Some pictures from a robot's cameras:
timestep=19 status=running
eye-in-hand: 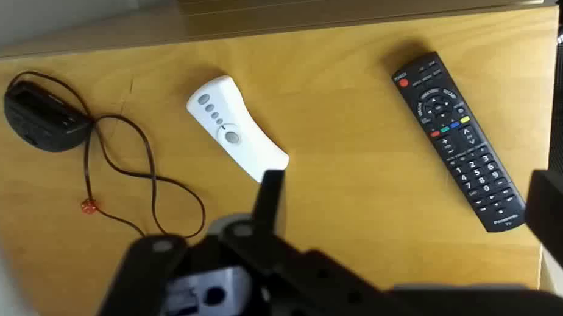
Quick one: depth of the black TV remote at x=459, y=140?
Approx. 0.441m.
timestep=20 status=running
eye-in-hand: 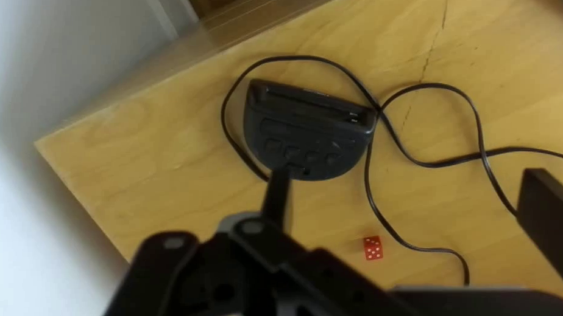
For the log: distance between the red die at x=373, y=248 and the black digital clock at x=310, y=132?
Approx. 0.140m.
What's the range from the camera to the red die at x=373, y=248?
Approx. 0.400m.
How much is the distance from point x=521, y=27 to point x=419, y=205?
Approx. 0.170m.
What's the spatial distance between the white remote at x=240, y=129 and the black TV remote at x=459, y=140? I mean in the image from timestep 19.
Approx. 0.233m.
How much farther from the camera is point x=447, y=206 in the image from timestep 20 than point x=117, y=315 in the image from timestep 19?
0.303m.
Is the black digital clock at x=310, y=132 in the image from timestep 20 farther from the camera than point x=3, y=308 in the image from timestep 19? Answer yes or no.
No.
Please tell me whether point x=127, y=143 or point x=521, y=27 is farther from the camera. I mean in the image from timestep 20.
Point x=127, y=143.
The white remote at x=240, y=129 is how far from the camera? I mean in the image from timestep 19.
Approx. 0.498m.
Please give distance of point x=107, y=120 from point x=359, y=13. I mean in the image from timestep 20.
Approx. 0.216m.
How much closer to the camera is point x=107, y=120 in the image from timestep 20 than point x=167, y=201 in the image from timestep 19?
0.256m.
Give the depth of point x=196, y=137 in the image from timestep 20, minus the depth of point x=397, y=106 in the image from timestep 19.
-0.090m.
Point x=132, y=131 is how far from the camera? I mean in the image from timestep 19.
Approx. 0.587m.
